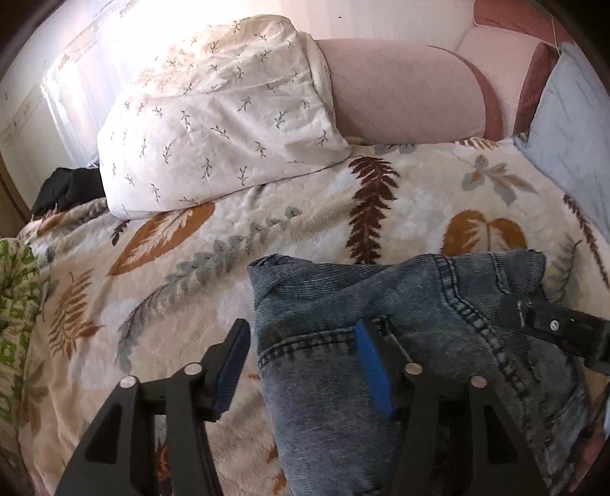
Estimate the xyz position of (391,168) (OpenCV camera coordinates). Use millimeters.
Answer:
(120, -123, 274)

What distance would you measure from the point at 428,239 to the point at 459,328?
117 mm

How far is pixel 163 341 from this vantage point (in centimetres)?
16.2

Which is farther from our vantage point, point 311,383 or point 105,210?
point 105,210

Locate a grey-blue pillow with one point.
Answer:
(568,126)

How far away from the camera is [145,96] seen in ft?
0.737

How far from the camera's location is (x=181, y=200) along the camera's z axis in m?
0.267

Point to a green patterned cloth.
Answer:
(15, 289)

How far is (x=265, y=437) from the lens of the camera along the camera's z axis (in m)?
0.112

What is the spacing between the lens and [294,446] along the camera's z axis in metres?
0.078

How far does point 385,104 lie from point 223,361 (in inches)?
16.08

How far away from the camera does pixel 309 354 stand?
0.105 metres

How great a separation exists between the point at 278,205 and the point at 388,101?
268 millimetres

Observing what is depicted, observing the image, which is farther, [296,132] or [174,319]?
[296,132]

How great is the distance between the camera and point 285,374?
10.2 centimetres

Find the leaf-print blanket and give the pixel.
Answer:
(190, 267)

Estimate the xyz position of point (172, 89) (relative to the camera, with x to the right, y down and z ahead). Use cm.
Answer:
(-17.8, -23.9, 22.3)

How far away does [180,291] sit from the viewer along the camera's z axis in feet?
0.592

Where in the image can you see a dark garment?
(69,186)

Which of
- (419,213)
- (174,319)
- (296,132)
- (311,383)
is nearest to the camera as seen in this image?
(311,383)

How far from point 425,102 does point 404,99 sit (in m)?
0.045

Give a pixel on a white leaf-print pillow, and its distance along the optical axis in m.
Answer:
(213, 114), 0.222 m

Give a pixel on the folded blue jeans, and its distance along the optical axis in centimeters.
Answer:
[400, 332], 10.5 centimeters
